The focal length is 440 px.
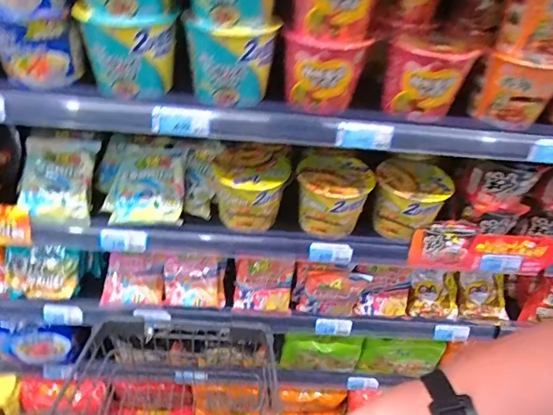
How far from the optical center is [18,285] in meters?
0.889

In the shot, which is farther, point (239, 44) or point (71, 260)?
point (71, 260)

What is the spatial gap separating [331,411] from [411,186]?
72.7 cm

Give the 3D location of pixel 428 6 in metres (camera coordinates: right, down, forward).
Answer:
(0.226, -0.298, 0.649)

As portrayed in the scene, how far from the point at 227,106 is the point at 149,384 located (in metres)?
0.767

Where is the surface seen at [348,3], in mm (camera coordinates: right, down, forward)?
(91, -257, 551)

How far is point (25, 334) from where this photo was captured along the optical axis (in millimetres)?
965

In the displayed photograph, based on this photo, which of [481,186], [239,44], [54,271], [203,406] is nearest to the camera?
[239,44]

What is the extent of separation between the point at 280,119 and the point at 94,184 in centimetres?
40.5

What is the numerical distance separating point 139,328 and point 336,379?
1.683 feet

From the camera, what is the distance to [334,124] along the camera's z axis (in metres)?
0.660

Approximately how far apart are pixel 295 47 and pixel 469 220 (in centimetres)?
45.3

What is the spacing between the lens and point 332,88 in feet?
2.114

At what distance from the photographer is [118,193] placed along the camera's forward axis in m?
0.807

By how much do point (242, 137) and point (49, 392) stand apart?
0.852 meters

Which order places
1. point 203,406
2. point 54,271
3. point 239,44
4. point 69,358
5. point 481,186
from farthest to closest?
point 203,406
point 69,358
point 54,271
point 481,186
point 239,44

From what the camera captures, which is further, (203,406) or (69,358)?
(203,406)

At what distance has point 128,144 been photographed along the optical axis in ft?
2.853

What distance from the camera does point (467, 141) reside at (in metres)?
0.686

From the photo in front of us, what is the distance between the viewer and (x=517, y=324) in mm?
961

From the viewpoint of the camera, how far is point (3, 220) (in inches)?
29.93

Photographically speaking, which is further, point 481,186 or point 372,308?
point 372,308

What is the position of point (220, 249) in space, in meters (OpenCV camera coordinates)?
(-0.105, 0.079, 0.821)
